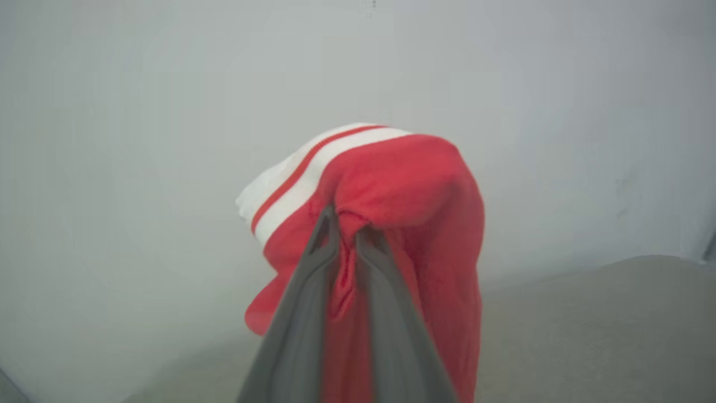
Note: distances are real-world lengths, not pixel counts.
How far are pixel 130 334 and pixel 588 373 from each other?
2.618ft

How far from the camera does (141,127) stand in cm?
41.6

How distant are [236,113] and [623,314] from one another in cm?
70.8

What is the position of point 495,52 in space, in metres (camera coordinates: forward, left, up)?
(0.454, -0.237, 0.236)

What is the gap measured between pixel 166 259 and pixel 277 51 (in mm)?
415

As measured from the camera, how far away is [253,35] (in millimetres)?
394

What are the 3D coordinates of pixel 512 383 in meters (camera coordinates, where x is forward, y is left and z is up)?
(0.340, -0.202, -0.246)

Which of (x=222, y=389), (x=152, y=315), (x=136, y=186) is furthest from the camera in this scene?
(x=152, y=315)

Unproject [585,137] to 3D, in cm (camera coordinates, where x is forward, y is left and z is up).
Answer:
(53.5, -46.4, 11.1)

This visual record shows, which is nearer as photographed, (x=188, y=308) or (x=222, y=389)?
(x=222, y=389)

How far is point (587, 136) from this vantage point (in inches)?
21.06

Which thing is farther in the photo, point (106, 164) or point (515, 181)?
point (515, 181)

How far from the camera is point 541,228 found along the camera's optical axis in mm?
594

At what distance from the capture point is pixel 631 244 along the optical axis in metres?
0.65

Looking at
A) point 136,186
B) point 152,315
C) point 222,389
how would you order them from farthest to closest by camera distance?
point 152,315 → point 136,186 → point 222,389

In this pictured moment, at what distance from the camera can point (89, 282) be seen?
1.608ft

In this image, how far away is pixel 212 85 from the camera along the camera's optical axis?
41.0 cm

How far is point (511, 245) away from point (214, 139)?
627 mm

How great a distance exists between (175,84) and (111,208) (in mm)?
243

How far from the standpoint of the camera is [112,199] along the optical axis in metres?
0.45

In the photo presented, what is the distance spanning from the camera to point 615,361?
0.35m

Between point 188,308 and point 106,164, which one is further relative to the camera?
point 188,308

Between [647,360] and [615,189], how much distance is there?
388 mm
